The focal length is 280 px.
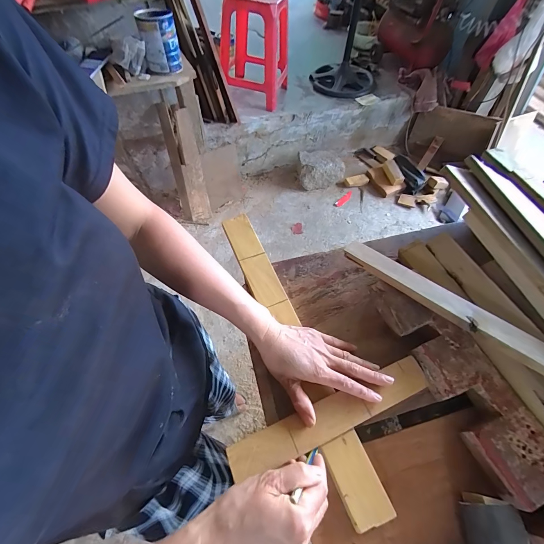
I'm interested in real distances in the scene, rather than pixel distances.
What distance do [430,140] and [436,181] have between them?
38.9 cm

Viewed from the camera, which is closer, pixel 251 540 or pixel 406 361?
pixel 251 540

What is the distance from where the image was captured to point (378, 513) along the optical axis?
12.35 inches

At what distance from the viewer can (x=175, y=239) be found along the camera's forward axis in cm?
33.4

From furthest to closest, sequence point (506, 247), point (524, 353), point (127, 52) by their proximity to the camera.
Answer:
point (127, 52) > point (506, 247) > point (524, 353)

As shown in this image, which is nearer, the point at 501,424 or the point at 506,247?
the point at 501,424

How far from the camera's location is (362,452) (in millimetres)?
345

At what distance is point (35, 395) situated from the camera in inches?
5.65

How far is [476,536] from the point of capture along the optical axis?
30.2 centimetres

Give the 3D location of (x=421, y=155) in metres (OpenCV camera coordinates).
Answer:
(1.074, -0.841, 2.021)

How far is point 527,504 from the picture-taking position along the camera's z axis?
30.6 cm

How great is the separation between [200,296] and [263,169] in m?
1.608

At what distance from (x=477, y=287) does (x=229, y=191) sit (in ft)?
4.708

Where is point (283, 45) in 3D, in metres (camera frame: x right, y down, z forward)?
(0.065, -1.267, 1.571)

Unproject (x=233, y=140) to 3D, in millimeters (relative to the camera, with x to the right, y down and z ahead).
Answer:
(-217, -747, 1595)

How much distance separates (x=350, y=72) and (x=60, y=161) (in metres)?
2.112

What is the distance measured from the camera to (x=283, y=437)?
13.54 inches

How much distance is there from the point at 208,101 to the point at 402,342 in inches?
58.70

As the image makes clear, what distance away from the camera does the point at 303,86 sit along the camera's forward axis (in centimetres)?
175.7

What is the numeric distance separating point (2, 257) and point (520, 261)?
56.8cm

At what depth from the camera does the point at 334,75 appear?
1.821m

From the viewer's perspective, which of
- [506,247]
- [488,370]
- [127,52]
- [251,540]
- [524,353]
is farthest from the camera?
[127,52]

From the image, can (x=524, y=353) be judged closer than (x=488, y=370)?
Yes
